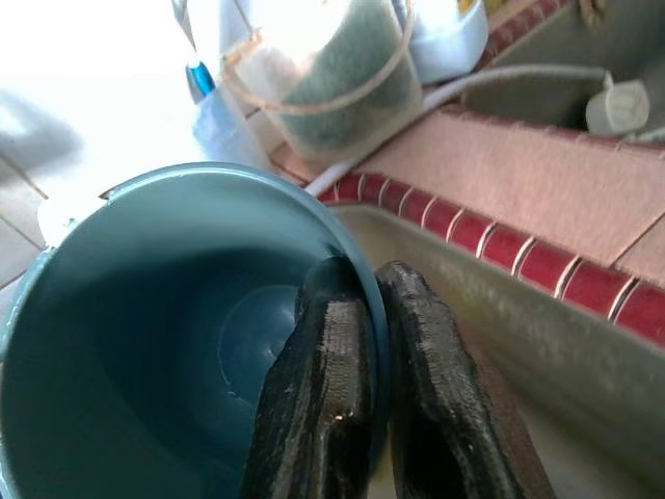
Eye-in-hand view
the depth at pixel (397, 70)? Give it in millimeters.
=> 260 mm or so.
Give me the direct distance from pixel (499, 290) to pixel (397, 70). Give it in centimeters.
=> Around 15.0 cm, point to point.
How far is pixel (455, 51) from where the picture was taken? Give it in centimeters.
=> Depth: 29.6 cm.
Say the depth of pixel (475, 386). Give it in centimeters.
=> The depth is 5.0 cm.
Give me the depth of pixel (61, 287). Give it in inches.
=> Pixel (61, 287) sits about 2.9 in away.
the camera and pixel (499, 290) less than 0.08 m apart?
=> no
